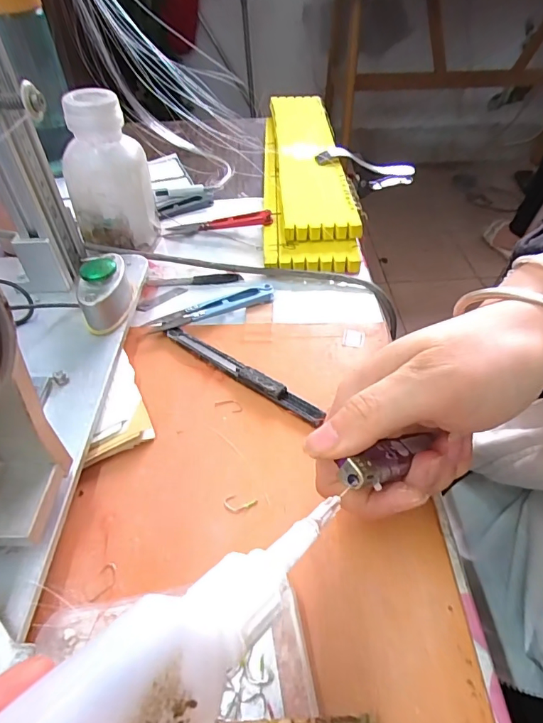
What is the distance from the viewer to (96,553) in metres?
0.214

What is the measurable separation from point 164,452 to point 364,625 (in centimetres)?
13.3

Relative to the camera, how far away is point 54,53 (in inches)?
17.73

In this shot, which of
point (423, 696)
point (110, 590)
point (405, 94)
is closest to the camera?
point (423, 696)

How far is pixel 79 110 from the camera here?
1.024 ft

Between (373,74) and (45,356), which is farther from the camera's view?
(373,74)

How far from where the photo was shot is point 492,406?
16.9 centimetres

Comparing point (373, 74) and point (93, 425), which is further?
point (373, 74)

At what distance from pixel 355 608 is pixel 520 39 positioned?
217.4 cm

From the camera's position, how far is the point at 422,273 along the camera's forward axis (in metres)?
1.454

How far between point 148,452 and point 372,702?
0.513ft

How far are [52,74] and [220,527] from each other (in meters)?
0.494

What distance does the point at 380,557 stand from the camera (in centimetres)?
21.0

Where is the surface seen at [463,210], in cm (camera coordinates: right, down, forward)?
(75.3, -59.3, 175.0)

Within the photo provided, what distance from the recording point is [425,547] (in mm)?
212

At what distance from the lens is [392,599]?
0.197 metres

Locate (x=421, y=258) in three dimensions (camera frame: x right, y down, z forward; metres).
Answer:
(0.503, -0.346, 1.499)

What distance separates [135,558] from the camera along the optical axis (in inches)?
8.36

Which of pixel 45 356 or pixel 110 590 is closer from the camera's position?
pixel 110 590

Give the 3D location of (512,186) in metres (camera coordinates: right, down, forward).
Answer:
(1.062, -0.771, 1.960)

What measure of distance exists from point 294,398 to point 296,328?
0.068 m

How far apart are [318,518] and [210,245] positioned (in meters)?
0.308

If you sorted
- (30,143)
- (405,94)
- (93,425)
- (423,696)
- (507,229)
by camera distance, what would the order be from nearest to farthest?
(423,696), (93,425), (30,143), (507,229), (405,94)
